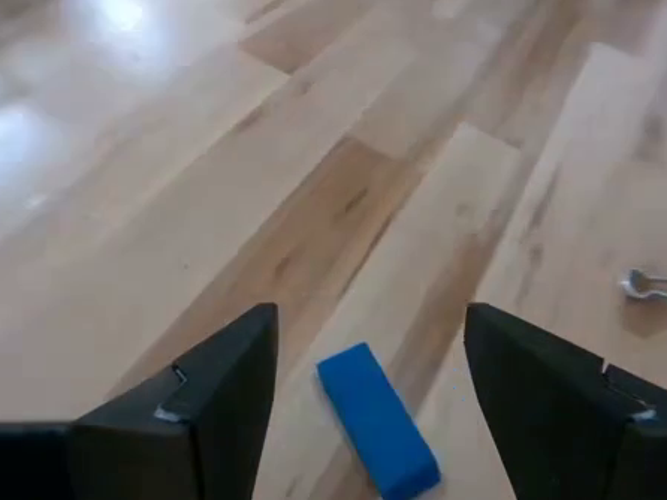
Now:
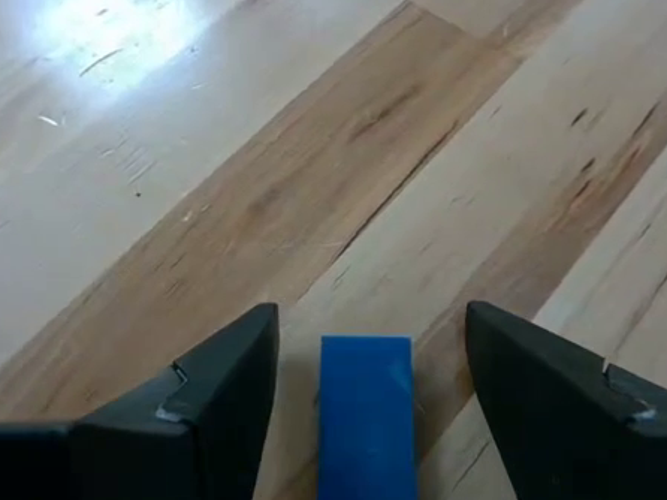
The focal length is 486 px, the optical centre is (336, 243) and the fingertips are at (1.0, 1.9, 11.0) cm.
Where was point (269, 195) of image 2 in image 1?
[285, 261]
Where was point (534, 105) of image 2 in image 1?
[435, 202]
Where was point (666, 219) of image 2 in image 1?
[516, 266]
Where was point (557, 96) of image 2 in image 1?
[447, 197]
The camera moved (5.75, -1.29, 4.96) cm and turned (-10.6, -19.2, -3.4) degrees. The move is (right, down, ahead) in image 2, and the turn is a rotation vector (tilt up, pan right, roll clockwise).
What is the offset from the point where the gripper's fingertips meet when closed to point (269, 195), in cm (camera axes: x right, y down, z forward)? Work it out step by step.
Match in image 1: (285, 261)
Lens distortion: small
Without the rotation = (285, 261) rotated by (10.6, 19.2, 3.4) degrees = (453, 171)
Shift in x = 453 - 269 = 184 px
Pixels from centre = 453 - 336 = 117 px
Depth = (focal length × move right - pixels from centre × move ahead) / shift = (486 × 5.75 - 117 × 4.96) / 184 = (2794.5 - 580.32) / 184 = 2214.18 / 184 = 12.0 cm
Right of the camera = (x - centre x) × depth / focal length = (269 - 336) × 12.0 / 486 = -1.7 cm
Down from the camera = (y - centre y) × depth / focal length = (195 - 243) × 12.0 / 486 = -1.2 cm
From the fingertips = (right, down, depth) - fingertips = (-1.7, -1.2, 12.0) - (1.0, 1.9, 11.0) = (-2.7, -3.1, 1.0) cm
Is that point where the fingertips would close? no
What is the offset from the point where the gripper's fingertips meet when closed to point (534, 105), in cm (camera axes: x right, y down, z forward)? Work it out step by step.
Match in image 1: (435, 202)
Lens distortion: small
Without the rotation = (435, 202) rotated by (10.6, 19.2, 3.4) degrees = (638, 108)
Shift in x = 638 - 534 = 104 px
Pixels from centre = 638 - 336 = 302 px
Depth = (focal length × move right - pixels from centre × move ahead) / shift = (486 × 5.75 - 302 × 4.96) / 104 = (2794.5 - 1497.92) / 104 = 1296.58 / 104 = 12.5 cm
Right of the camera = (x - centre x) × depth / focal length = (534 - 336) × 12.5 / 486 = 5.1 cm
Down from the camera = (y - centre y) × depth / focal length = (105 - 243) × 12.5 / 486 = -3.5 cm
From the fingertips = (right, down, depth) - fingertips = (5.1, -3.5, 12.5) - (1.0, 1.9, 11.0) = (4.1, -5.4, 1.5) cm
Is that point where the fingertips would close? no
